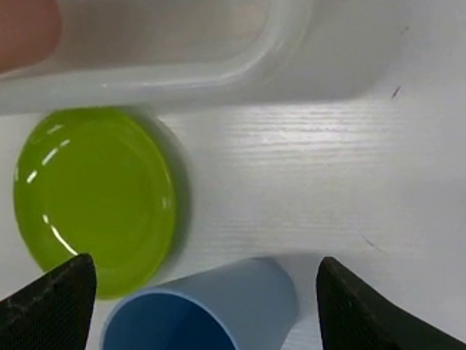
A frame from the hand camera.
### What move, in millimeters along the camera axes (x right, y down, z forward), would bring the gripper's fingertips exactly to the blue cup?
[-16, 78, 212]

